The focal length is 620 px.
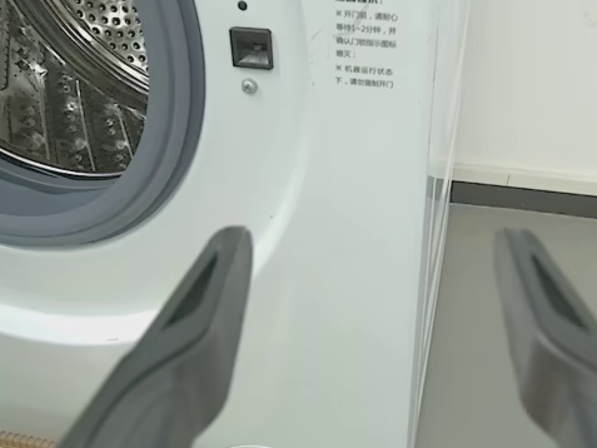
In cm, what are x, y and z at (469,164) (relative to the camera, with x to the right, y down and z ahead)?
(27.9, -9.8, 97.8)

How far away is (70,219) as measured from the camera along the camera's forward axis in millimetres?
449

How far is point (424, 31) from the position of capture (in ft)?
0.915

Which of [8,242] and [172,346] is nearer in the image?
[172,346]

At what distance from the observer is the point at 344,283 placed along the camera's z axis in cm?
38.7

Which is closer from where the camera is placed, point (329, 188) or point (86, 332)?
point (329, 188)

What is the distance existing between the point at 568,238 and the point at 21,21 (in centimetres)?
82.3

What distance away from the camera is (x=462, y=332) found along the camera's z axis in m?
0.797

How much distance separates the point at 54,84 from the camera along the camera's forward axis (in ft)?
2.520

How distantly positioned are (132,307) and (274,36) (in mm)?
259

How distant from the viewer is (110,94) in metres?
0.822

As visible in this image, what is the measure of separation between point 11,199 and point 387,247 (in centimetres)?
31.0

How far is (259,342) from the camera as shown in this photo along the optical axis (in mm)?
442

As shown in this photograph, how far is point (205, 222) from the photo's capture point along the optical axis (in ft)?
1.371

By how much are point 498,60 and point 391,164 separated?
62.5 centimetres

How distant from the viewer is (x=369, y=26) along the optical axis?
28.5 cm

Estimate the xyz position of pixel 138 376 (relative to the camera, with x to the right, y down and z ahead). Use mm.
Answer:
(-20, 19, 81)

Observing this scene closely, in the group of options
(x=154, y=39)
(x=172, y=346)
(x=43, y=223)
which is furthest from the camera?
(x=43, y=223)

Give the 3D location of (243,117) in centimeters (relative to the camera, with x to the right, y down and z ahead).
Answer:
(-3.1, -6.2, 35.9)

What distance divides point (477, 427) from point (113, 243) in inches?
17.90

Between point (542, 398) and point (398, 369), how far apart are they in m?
0.346

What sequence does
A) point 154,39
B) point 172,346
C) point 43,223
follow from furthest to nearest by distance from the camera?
point 43,223
point 154,39
point 172,346

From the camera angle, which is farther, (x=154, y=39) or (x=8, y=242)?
(x=8, y=242)
